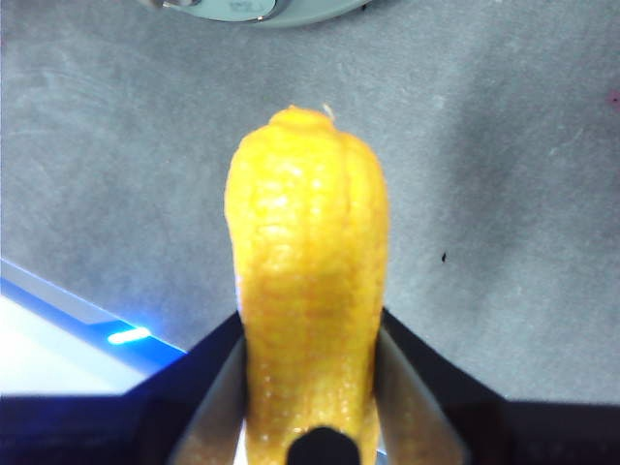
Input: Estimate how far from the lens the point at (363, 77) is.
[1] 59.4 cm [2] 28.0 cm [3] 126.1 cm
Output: [2] 28.0 cm
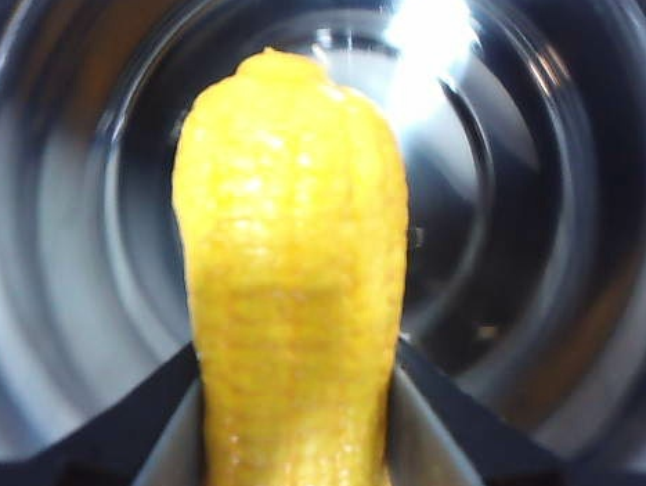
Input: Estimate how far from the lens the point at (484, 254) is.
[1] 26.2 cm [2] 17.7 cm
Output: [1] 26.2 cm
